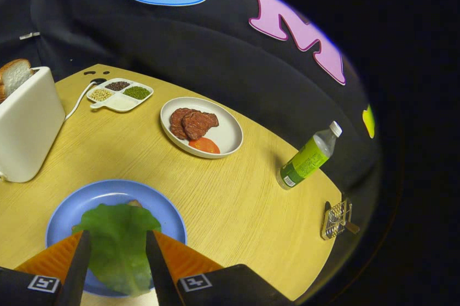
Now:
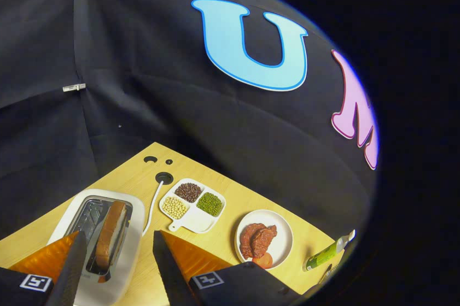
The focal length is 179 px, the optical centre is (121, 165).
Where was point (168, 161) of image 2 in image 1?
[106, 72]
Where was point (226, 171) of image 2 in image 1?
[163, 77]
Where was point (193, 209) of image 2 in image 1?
[118, 94]
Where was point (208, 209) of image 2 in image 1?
[134, 95]
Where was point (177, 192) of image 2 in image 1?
[106, 86]
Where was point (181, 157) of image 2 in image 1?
[119, 70]
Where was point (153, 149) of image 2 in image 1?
[95, 67]
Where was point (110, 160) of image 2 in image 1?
hidden
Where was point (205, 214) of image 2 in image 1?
[129, 98]
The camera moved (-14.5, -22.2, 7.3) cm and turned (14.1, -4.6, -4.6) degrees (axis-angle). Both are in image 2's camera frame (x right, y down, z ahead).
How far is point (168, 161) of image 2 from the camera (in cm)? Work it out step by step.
Match in image 1: (106, 72)
Lens distortion: too large to triangulate
Depth ≈ 61.7 cm
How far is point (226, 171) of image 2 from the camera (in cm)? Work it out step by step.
Match in image 1: (163, 77)
Lens distortion: too large to triangulate
Depth ≈ 56.6 cm
